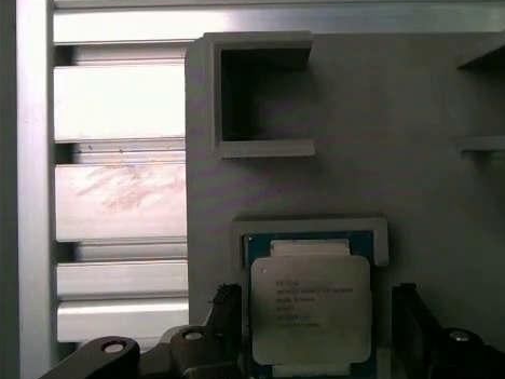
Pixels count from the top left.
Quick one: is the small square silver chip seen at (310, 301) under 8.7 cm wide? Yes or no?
yes
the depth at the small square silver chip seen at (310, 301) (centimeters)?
15.1
